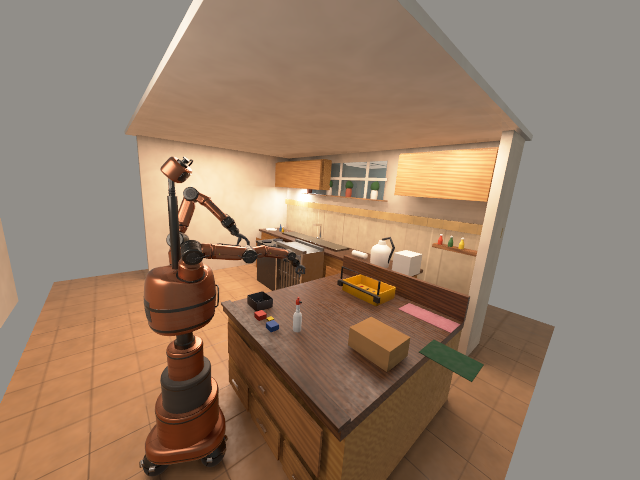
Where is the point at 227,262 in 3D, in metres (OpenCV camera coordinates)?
(-2.179, 0.530, 5.661)

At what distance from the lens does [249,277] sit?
5200 mm

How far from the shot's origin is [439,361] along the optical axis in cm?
166.8

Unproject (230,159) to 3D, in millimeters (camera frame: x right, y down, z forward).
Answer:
(-1952, -1756, 5242)

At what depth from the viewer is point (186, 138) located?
419.4 cm

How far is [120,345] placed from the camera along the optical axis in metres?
2.865

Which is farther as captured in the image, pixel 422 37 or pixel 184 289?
pixel 184 289

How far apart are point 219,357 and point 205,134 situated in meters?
3.196

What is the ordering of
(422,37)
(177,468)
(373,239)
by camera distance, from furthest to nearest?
1. (373,239)
2. (177,468)
3. (422,37)

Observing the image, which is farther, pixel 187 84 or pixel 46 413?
pixel 46 413

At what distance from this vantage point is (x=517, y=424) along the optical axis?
85.88 inches

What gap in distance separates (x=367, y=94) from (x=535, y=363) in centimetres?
374.6

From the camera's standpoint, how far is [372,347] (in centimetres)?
161.5

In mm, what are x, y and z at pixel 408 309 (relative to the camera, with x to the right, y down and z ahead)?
(880, 691, 2390)

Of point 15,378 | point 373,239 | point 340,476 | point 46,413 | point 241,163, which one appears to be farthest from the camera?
point 241,163

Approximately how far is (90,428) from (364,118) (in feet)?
11.662

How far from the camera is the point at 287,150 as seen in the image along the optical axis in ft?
15.855

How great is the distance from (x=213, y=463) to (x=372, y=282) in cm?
207.2

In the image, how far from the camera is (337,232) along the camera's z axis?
16.775 feet

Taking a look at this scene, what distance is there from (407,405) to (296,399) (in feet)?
2.613

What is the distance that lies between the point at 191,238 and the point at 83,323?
219.6 cm

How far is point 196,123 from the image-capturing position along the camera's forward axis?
304.1cm

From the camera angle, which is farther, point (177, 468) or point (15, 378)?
point (15, 378)
